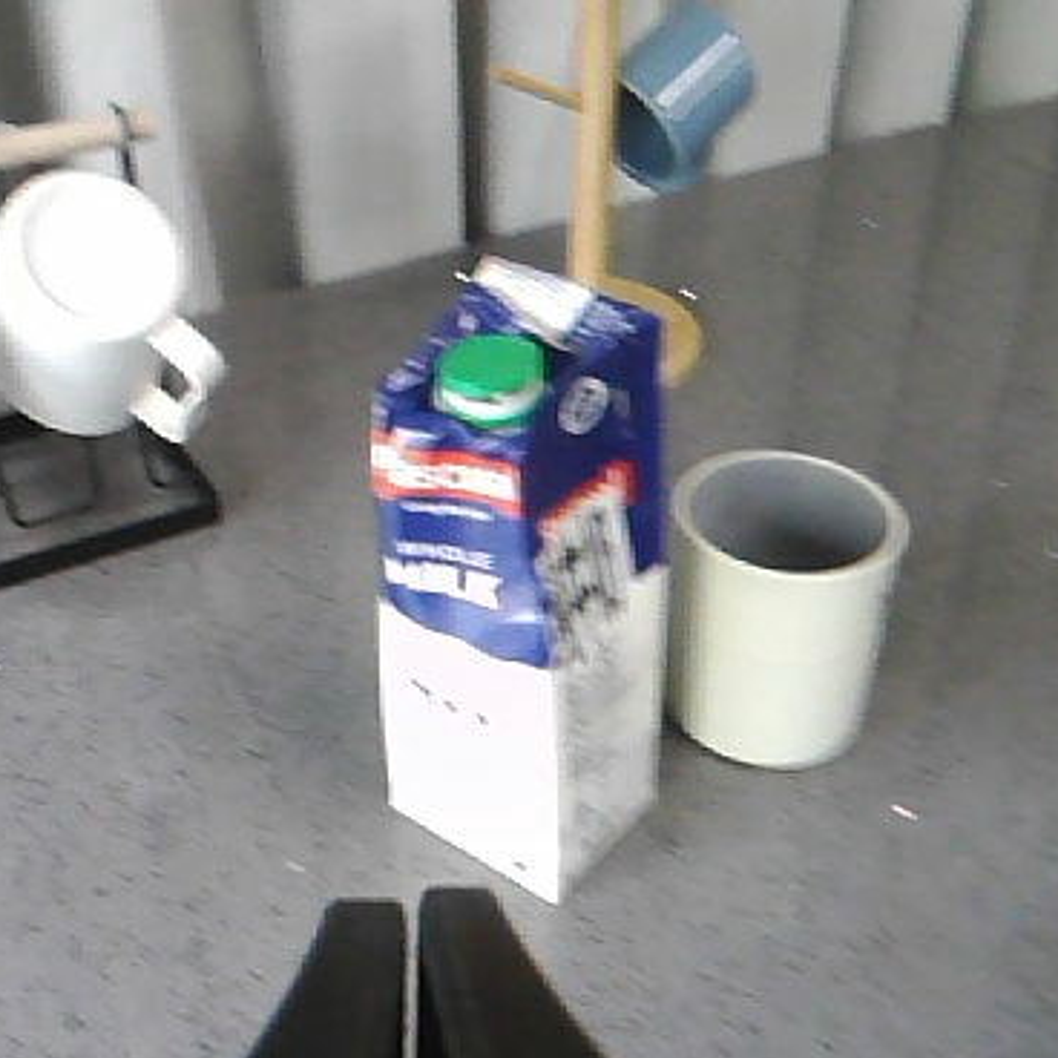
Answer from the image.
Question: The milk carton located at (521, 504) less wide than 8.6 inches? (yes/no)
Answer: yes

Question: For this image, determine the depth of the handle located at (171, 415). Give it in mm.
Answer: roughly 642 millimeters

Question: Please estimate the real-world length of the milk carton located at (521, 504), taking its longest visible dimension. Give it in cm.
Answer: roughly 21.5 centimeters

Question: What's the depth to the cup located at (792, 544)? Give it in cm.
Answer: roughly 57.1 centimeters

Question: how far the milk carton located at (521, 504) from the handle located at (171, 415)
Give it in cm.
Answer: roughly 28.3 centimeters

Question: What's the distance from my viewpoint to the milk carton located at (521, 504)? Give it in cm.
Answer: roughly 40.8 centimeters

